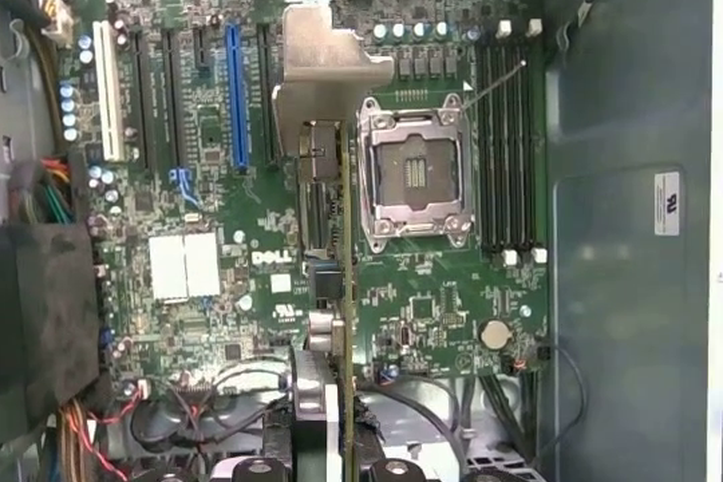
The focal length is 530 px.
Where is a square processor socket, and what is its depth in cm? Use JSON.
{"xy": [415, 165], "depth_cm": 35.3}
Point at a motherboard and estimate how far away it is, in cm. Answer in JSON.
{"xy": [216, 238], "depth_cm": 35.2}
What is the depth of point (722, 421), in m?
0.22
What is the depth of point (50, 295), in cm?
26.9
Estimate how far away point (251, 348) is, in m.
0.36
